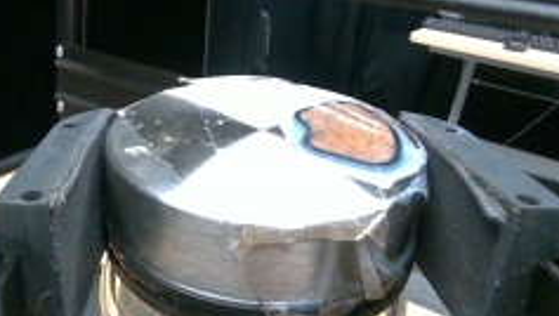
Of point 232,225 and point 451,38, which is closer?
point 232,225

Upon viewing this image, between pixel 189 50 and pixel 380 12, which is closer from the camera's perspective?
pixel 189 50

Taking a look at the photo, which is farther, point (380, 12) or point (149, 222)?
point (380, 12)

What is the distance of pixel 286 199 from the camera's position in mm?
74

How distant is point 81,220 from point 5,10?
1.45 meters

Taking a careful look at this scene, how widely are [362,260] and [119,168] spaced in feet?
0.12

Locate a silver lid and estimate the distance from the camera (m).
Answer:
(265, 170), 0.079 m

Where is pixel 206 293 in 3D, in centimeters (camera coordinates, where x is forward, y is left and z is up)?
(7.3, 1.0, -1.9)

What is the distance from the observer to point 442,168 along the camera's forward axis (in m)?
0.09

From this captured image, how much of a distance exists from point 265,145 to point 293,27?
209.3cm

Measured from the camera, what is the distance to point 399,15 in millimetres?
2176

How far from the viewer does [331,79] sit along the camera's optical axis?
7.742 ft

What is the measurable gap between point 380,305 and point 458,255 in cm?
1.4

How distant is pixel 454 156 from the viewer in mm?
87

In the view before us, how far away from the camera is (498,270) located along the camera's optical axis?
7.5cm

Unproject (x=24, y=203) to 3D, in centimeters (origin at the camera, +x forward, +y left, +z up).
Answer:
(6.4, 3.3, -0.6)

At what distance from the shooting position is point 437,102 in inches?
83.11

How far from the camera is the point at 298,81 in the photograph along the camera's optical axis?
7.693 feet
